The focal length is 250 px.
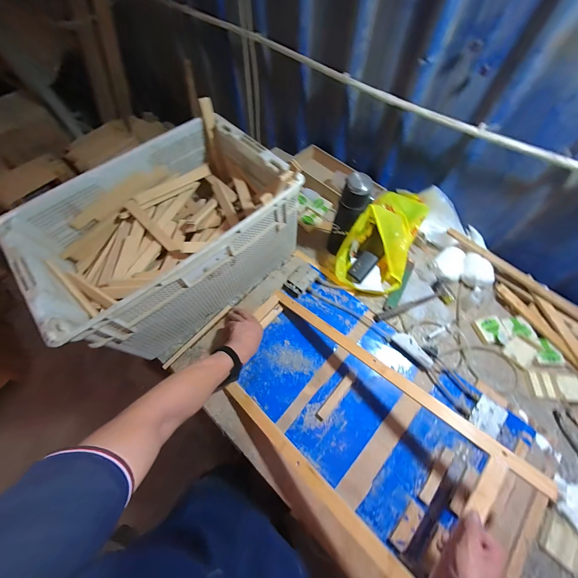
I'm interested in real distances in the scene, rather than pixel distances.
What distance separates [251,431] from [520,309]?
0.863 meters

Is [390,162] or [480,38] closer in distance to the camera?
[480,38]

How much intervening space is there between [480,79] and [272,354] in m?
0.871

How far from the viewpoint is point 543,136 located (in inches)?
23.62

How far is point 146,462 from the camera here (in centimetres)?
33.3

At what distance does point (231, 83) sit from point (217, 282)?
1.123 metres

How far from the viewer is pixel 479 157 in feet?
2.332

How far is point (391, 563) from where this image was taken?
425 mm

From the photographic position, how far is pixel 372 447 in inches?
23.95

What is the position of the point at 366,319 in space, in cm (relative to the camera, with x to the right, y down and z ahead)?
(23.3, 9.1, 75.1)

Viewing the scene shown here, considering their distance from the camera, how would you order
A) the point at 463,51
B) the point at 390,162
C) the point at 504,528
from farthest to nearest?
the point at 390,162 > the point at 463,51 > the point at 504,528

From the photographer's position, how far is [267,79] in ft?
3.444

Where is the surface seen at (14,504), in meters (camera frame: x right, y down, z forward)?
(-0.249, 0.195, 0.227)

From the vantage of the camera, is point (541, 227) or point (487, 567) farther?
point (541, 227)

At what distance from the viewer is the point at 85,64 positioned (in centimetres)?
172.0

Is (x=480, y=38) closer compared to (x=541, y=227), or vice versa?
(x=480, y=38)

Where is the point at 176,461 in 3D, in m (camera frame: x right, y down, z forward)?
(-0.656, 1.010, 1.468)

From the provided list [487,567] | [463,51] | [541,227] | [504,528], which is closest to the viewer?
[487,567]

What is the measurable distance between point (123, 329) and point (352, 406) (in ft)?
1.884

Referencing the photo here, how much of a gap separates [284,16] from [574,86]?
0.818 metres

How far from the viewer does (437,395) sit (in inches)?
25.71

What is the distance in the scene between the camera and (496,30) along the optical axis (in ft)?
1.790

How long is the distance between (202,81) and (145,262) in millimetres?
1181
